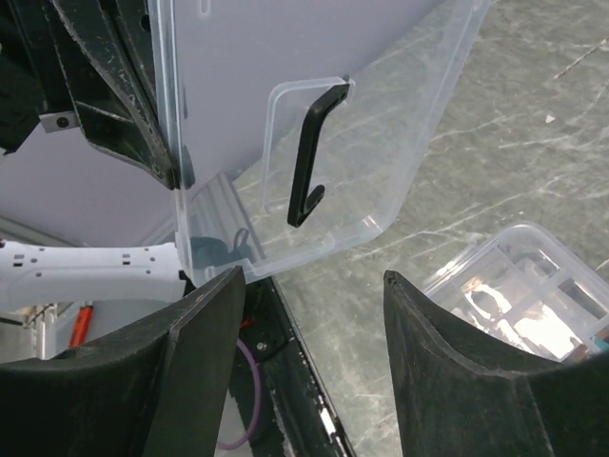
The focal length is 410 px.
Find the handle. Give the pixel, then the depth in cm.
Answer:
(308,152), 19.4 cm

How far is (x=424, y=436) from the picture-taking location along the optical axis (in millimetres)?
82

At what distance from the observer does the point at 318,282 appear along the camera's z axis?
59.7cm

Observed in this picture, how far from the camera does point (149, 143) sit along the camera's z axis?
0.196 m

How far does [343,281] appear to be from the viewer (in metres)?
0.575

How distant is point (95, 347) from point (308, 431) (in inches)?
19.04

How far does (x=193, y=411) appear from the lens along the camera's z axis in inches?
3.81

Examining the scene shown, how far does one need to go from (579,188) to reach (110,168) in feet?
2.343

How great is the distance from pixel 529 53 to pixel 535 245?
0.335m

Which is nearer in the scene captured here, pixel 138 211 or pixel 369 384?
pixel 369 384

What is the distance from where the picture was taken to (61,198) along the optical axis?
0.732 m

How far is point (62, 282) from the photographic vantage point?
0.459 meters

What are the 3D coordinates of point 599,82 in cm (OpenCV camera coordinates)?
(37.0, -18.3, 49.2)

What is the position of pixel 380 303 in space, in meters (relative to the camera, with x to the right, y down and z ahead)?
(0.098, 0.096, 0.530)

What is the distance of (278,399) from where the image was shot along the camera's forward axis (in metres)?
0.547

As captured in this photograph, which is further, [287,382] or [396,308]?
[287,382]

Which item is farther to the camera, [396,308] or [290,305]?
[290,305]

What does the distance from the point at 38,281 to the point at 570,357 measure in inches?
21.39
